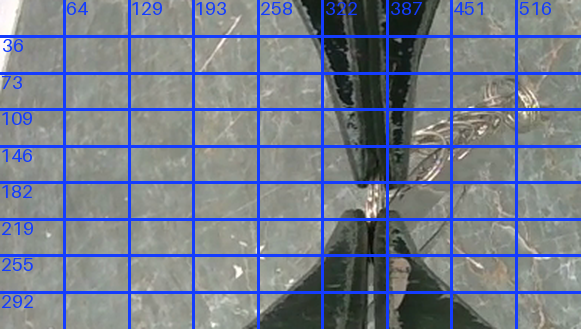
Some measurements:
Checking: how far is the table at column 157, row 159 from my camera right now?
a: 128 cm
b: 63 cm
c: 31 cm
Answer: b
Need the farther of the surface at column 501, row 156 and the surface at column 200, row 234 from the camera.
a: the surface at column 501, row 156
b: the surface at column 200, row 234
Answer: b
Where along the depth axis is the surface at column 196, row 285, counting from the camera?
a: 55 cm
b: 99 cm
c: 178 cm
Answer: a
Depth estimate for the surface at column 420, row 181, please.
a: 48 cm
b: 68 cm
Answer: a
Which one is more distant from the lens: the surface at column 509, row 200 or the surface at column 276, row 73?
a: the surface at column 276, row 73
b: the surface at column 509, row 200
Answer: a
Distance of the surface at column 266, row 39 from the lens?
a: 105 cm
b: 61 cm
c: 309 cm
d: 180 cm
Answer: b
